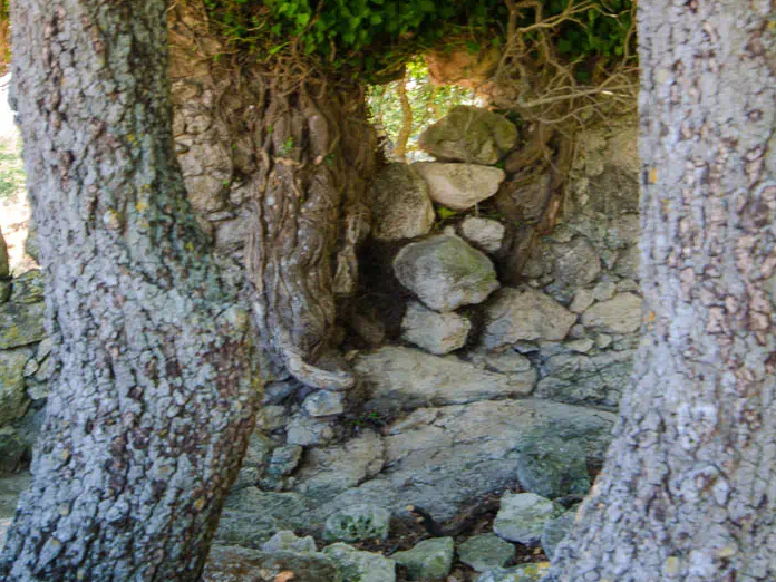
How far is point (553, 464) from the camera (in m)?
4.438
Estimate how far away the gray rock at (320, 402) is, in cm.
506.6
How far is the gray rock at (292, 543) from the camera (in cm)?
403.9
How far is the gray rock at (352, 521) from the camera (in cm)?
424.6
